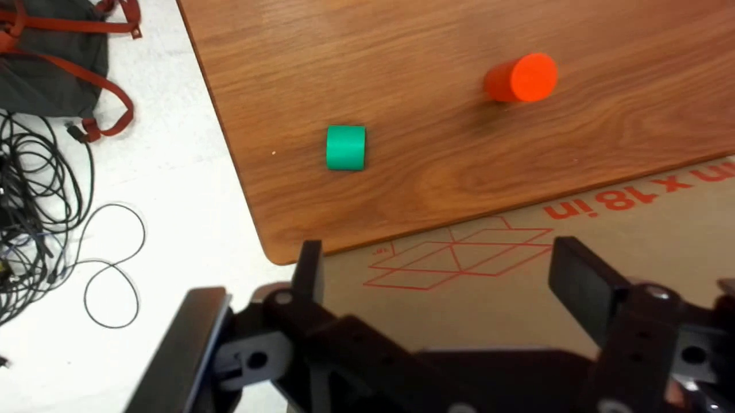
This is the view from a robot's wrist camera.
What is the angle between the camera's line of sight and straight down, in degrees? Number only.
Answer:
14
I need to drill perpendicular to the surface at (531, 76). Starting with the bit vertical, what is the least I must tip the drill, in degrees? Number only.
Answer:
4
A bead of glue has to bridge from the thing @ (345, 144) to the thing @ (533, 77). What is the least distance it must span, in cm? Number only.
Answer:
9.6
